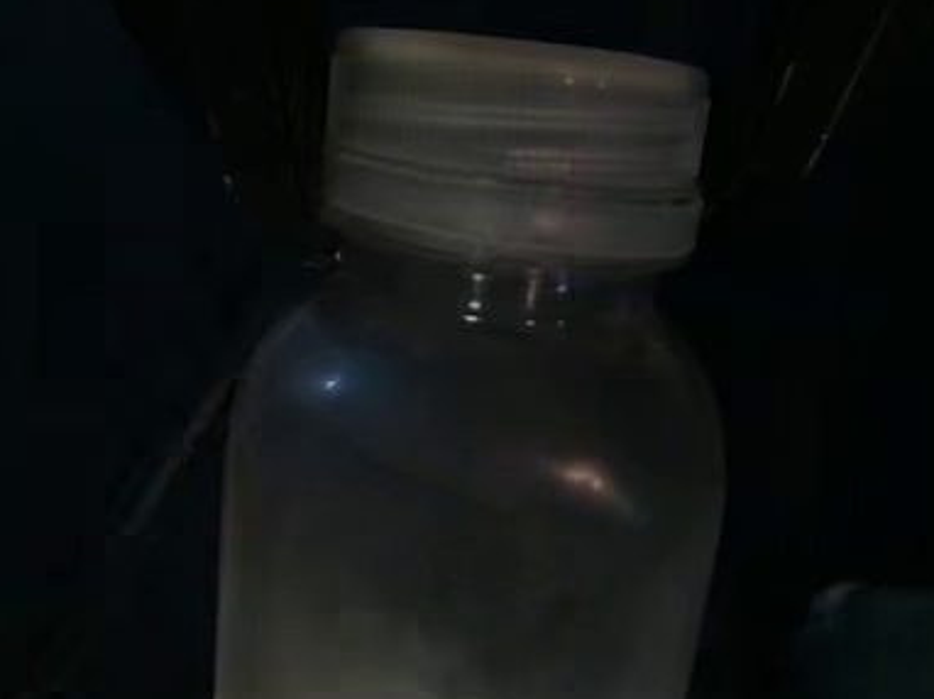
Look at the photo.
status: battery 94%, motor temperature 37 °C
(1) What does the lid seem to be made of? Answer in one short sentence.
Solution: It seems to be made of plastic.
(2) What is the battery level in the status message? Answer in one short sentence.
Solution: The battery level is 94%.
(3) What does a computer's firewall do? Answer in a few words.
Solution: Filters network traffic
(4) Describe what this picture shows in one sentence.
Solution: A very dark close-up shows the upper part of a bottle with a pale ridged cap, with small bluish and orange glints on its shoulder.
(5) How wide is the pale screw cap located at (517, 147), for grasping purposes (cm)? Leave out the unit.
Solution: 1.9
(6) How long is the pale screw cap located at (517, 147) at its longest point (cm)? Leave out the unit.
Solution: 3.3
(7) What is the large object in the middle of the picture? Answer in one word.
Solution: Bottle
